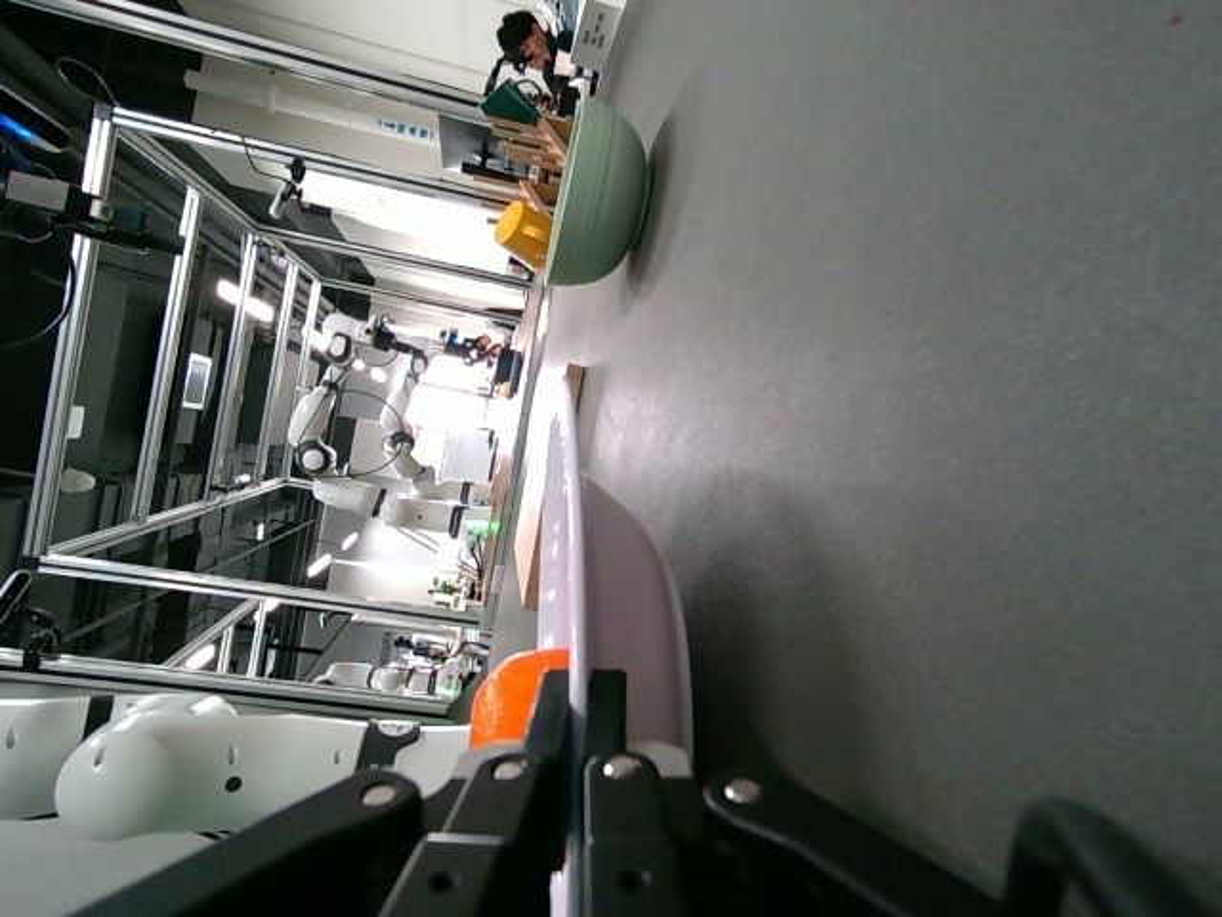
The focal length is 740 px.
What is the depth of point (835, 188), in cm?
20.0
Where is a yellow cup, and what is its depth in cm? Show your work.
Position in the image: (524, 230)
Edges: (515, 255), (537, 213)
Apparent size = sqrt((537 - 515)^2 + (255 - 213)^2) = 47 px
Real size ≈ 6.2 cm
Depth = focal length * real size / apparent size = 740 * 6.2 / 47 = 97.6 cm
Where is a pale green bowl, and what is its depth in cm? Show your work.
Position in the image: (604, 186)
Edges: (586, 281), (619, 115)
Apparent size = sqrt((619 - 586)^2 + (281 - 115)^2) = 169 px
Real size ≈ 11.1 cm
Depth = focal length * real size / apparent size = 740 * 11.1 / 169 = 48.6 cm
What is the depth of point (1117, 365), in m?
0.098
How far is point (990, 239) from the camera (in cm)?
13.0
